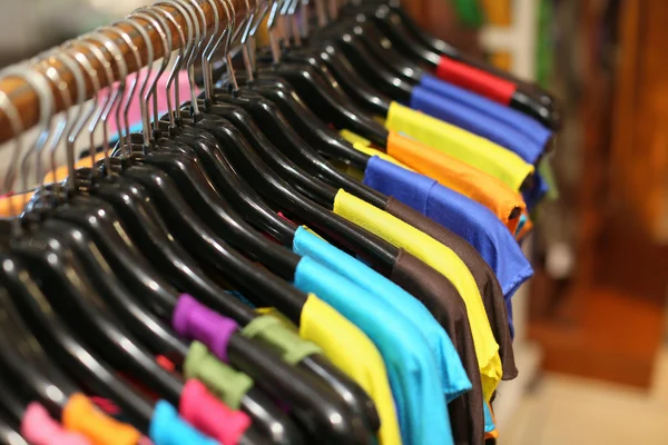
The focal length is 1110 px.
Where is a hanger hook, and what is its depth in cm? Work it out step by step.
Location: (81, 107)
Opposite edges: (72, 189), (79, 42)
Size in pixels = sqrt((79 - 72)^2 + (189 - 42)^2) = 147 px
Real size ≈ 10.1 cm
Distance = focal length * real size / size in pixels = 1110 * 10.1 / 147 = 76.3 cm
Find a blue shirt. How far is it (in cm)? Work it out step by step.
Location: (393, 300)
Opposite edges: (300, 227), (471, 385)
Size in pixels = sqrt((471 - 300)^2 + (385 - 227)^2) = 233 px
Real size ≈ 15.8 cm
Distance = focal length * real size / size in pixels = 1110 * 15.8 / 233 = 75.3 cm
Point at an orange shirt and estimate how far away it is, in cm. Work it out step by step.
Location: (459, 178)
Opposite edges: (389, 138), (522, 211)
Size in pixels = sqrt((522 - 389)^2 + (211 - 138)^2) = 152 px
Real size ≈ 12.2 cm
Distance = focal length * real size / size in pixels = 1110 * 12.2 / 152 = 89.1 cm
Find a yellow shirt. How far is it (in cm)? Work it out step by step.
Location: (439, 264)
Opposite edges: (343, 190), (501, 375)
Size in pixels = sqrt((501 - 343)^2 + (375 - 190)^2) = 243 px
Real size ≈ 17.4 cm
Distance = focal length * real size / size in pixels = 1110 * 17.4 / 243 = 79.5 cm
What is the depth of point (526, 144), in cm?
96.0
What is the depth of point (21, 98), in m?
0.680
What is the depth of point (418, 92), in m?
0.968
